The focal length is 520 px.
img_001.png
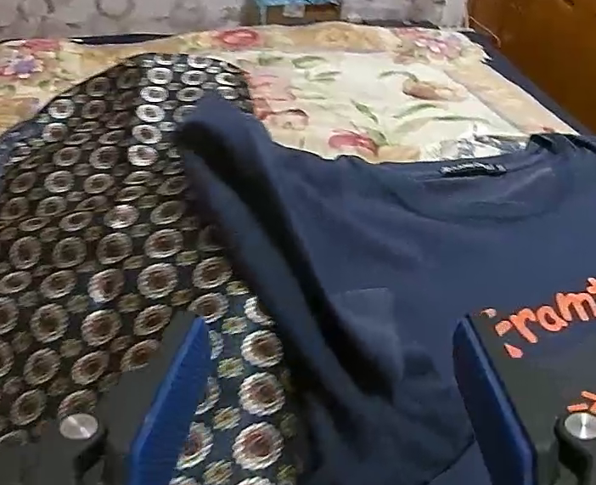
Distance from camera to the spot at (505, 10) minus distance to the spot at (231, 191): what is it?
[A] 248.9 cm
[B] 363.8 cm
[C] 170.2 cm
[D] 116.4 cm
C
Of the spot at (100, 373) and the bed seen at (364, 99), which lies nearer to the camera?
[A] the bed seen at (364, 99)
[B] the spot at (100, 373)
B
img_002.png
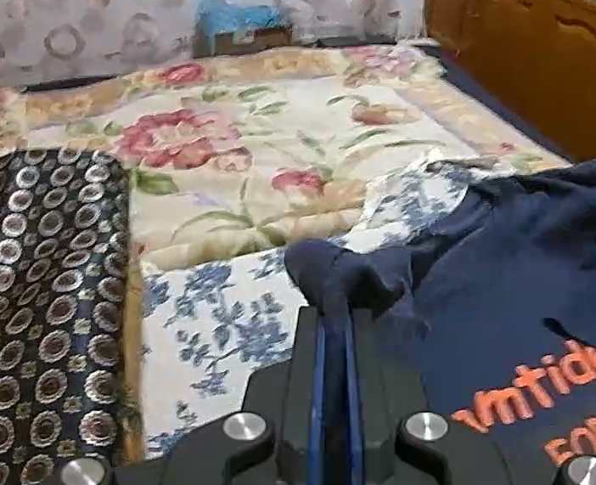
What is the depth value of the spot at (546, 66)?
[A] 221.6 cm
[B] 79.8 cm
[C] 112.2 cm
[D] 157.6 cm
D
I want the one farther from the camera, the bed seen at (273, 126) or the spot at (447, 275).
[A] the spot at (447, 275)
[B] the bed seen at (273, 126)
B
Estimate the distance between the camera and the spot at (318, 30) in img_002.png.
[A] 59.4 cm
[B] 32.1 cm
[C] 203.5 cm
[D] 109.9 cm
C
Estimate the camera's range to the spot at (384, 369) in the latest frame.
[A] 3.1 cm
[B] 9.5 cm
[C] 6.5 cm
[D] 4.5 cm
B
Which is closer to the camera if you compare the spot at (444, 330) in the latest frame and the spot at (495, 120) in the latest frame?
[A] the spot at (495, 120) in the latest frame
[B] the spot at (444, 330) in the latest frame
B
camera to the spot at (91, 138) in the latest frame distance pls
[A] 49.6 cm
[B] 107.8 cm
B
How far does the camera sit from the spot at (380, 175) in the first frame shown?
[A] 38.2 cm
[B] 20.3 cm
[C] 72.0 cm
A
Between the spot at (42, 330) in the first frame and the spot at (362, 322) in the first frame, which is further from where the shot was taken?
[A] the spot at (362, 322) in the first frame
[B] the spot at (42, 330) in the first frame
A
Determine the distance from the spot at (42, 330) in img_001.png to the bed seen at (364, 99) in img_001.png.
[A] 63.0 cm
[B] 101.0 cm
B
